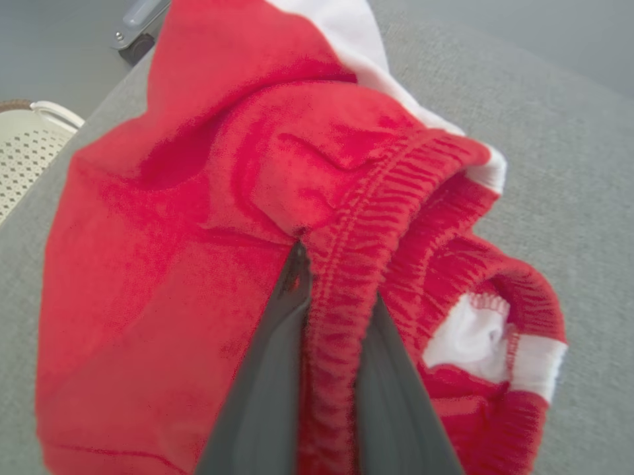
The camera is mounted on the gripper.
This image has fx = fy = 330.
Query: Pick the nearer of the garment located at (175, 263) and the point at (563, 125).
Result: The garment located at (175, 263)
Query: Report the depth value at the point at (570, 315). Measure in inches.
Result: 5.7 inches
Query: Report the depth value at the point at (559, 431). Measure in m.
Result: 0.128 metres
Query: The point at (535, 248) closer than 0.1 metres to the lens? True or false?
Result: False
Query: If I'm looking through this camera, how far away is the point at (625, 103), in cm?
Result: 20.0 centimetres
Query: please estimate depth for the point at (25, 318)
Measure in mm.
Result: 163 millimetres
